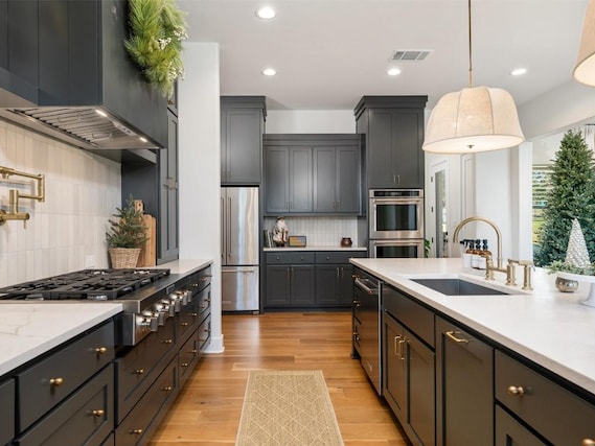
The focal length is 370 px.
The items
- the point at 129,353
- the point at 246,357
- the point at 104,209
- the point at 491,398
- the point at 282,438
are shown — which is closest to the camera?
the point at 491,398

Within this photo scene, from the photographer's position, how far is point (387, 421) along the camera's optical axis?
2.25 metres

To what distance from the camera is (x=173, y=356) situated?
219 cm

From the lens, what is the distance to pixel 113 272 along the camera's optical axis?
2302 millimetres

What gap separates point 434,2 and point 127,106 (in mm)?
2543

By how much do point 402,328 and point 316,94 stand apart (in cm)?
382

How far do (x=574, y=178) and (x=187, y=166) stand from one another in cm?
514

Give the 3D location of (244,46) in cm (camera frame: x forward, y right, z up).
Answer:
(357, -53, 173)

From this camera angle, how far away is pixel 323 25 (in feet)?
10.7

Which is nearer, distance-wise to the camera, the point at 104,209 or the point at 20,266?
the point at 20,266

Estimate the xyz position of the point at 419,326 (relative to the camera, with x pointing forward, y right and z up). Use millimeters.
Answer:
(1708, 563, -478)

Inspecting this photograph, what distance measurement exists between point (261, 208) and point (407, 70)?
8.02 ft

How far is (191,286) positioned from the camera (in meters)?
2.65

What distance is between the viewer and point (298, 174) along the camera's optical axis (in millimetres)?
5336

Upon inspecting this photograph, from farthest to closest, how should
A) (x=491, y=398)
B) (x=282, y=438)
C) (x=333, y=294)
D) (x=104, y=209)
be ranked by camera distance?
(x=333, y=294)
(x=104, y=209)
(x=282, y=438)
(x=491, y=398)

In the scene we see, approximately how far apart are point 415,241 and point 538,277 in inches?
122

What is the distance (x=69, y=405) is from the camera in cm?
111

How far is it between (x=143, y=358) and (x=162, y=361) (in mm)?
312

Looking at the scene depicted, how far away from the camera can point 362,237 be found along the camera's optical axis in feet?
17.7

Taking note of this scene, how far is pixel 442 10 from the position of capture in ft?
10.1

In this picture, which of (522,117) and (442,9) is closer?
(442,9)

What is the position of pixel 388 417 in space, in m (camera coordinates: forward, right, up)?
(2.30, 0.57, -1.21)

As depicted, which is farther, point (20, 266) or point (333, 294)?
point (333, 294)
